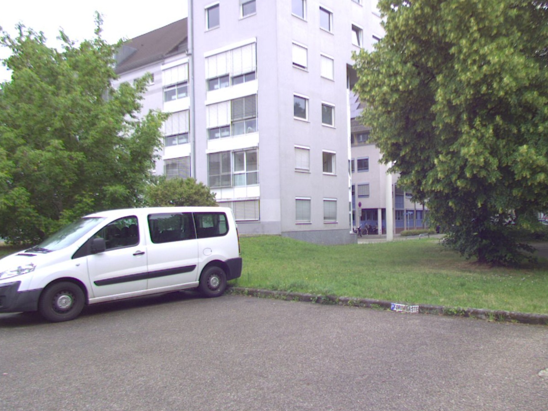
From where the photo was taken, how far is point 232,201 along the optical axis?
28354mm

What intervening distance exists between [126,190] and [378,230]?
3967 centimetres

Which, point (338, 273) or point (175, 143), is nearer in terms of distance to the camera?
point (338, 273)

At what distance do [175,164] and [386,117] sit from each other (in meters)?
21.8

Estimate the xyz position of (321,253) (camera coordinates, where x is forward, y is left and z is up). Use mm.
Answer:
(20061, -2137, -2101)

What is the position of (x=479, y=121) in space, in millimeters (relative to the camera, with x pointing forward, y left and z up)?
(10446, -4922, 1958)

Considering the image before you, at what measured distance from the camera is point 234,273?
10282mm

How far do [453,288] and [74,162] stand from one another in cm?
1347

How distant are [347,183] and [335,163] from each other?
5.64 ft

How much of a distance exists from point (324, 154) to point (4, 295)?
23.8 m

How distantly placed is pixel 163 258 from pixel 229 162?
1989 cm

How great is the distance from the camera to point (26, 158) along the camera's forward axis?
49.0ft

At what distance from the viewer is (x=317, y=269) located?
45.3 ft

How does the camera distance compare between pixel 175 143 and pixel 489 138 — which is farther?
pixel 175 143

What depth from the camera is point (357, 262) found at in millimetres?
16191

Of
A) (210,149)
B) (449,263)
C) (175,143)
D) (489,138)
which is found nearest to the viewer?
(489,138)

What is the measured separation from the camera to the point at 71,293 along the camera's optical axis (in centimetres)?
793

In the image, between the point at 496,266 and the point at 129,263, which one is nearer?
the point at 129,263

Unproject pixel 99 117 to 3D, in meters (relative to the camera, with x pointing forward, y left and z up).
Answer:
(15.75, 5.70, 2.83)

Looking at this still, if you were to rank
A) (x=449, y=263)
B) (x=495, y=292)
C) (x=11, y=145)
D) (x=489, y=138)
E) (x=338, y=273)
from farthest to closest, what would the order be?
1. (x=11, y=145)
2. (x=449, y=263)
3. (x=338, y=273)
4. (x=489, y=138)
5. (x=495, y=292)

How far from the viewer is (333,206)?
97.7 ft

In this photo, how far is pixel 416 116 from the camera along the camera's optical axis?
41.0 ft

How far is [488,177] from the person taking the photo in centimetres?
1079
